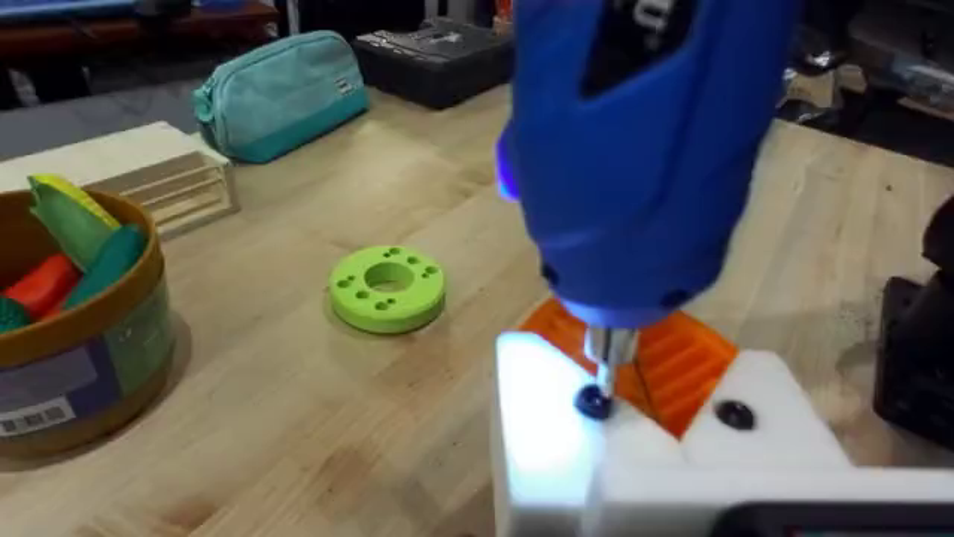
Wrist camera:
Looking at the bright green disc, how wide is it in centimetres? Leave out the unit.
8.6

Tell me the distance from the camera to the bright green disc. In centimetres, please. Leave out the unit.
43.5

